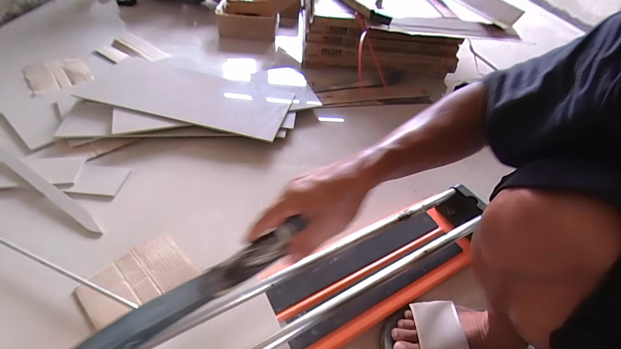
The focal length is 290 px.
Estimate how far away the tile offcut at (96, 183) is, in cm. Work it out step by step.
Edge pixels: (63, 190), (130, 169)
Physical size ~ 16.9 cm
Size in the image = sqrt((130 - 63)**2 + (190 - 169)**2) = 70 px
Distance = focal length * physical size / size in the image = 290 * 16.9 / 70 = 70.0 cm
